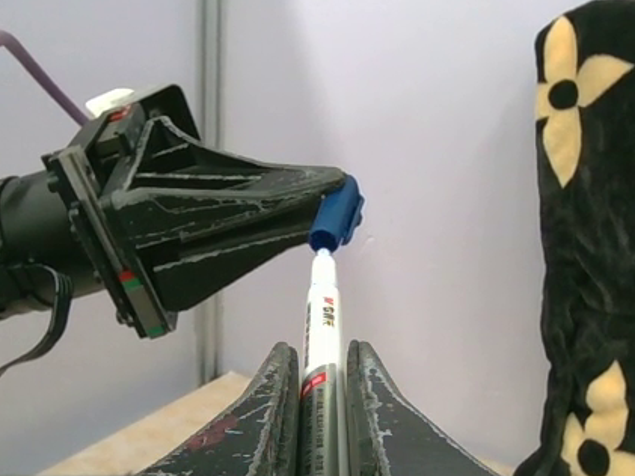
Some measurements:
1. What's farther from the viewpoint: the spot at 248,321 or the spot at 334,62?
It would be the spot at 248,321.
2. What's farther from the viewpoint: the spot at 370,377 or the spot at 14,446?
It would be the spot at 14,446.
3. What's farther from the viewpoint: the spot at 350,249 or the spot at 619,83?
It would be the spot at 350,249.
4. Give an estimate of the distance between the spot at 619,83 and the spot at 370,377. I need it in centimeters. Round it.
Estimated: 53cm.
